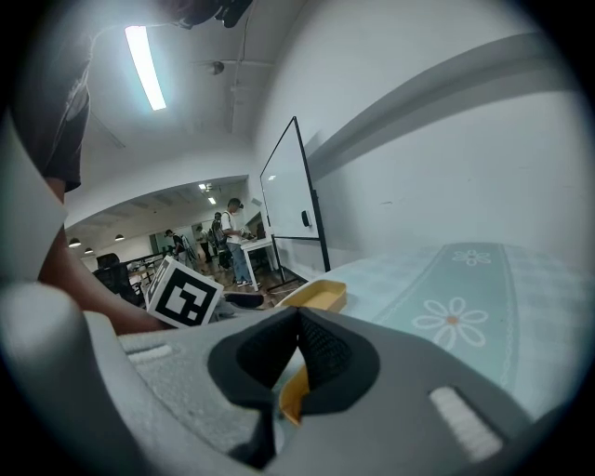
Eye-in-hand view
<question>Can you tell me which is farther away, pixel (398,318) or pixel (359,183)?</question>
<answer>pixel (359,183)</answer>
<question>how about pixel (231,127), is it farther than 1000 millimetres from the camera
Answer yes or no.</question>
<answer>Yes.</answer>
<question>Which object, pixel (320,286) or pixel (274,242), has more distance to the camera?</question>
<answer>pixel (274,242)</answer>
<question>How far back from the lens is pixel (354,213) (millimetres)? Digits only.</question>
<answer>1030</answer>
<question>Please compute the straight-line distance between pixel (231,127) and pixel (354,213). In millimetres, please. Digits only.</question>
<answer>3087</answer>
<question>Guess how far pixel (287,114) is from the lens. In millimetres, please. Digits only.</question>
<answer>1222</answer>
<question>Please give distance of pixel (398,318) from pixel (274,242). In millimetres, please. Digits only.</question>
<answer>1925</answer>
